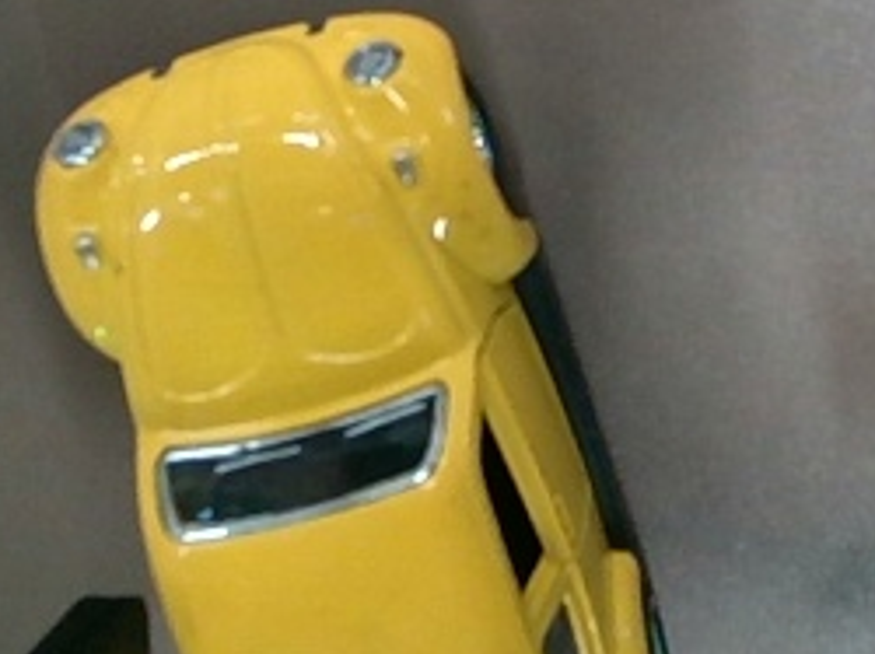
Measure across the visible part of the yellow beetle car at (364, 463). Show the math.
Real size ≈ 5.4 cm
Endpoints: (150, 537), (586, 387)
Size in pixels = √((586 − 150)² + (537 − 387)²) = 461 px
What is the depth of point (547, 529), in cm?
14.5
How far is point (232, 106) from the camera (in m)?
0.136
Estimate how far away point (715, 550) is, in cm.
17.2
